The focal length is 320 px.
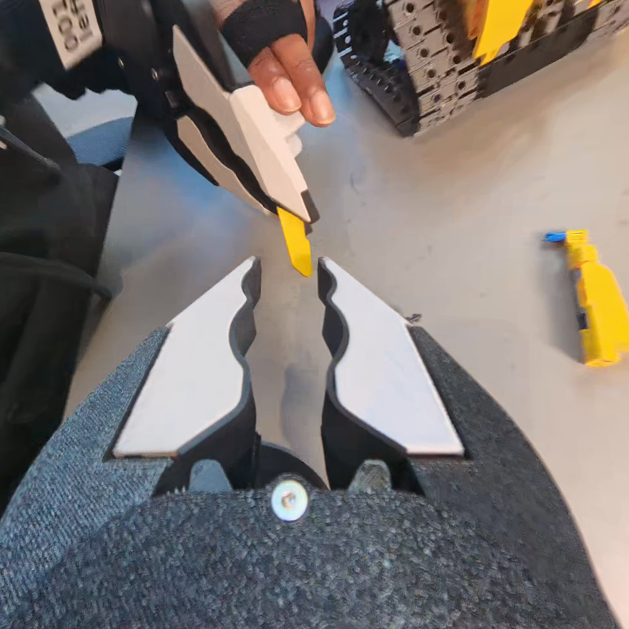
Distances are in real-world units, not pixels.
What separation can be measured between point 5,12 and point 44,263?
12.9 cm

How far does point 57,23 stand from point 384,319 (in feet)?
0.674

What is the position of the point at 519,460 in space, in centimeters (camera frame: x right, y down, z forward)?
(3.9, 2.7, 6.7)

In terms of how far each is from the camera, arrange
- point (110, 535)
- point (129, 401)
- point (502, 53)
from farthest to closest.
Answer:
point (502, 53)
point (129, 401)
point (110, 535)

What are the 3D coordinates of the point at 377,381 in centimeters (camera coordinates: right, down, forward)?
(1.5, 1.6, 8.0)

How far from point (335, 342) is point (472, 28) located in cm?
20.6

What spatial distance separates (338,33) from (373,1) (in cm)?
5.8

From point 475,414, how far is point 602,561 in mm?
124

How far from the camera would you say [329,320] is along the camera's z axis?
10.7cm

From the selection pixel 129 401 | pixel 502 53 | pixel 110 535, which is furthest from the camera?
pixel 502 53

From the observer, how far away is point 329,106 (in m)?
0.160

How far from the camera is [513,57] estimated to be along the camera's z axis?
0.191 meters

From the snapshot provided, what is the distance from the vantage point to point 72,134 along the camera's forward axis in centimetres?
43.2

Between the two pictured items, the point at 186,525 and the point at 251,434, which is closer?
the point at 186,525

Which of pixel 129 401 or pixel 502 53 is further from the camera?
pixel 502 53

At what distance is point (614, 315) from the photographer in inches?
6.03

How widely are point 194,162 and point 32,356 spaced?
0.162 meters

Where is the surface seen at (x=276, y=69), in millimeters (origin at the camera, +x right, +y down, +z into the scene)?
(-19, -121, 148)

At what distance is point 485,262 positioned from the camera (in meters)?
0.187

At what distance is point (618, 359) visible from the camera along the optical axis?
5.81 inches

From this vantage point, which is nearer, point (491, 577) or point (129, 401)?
point (491, 577)

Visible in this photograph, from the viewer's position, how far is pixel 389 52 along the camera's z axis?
25.3 centimetres

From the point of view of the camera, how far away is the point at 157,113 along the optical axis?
18.1cm
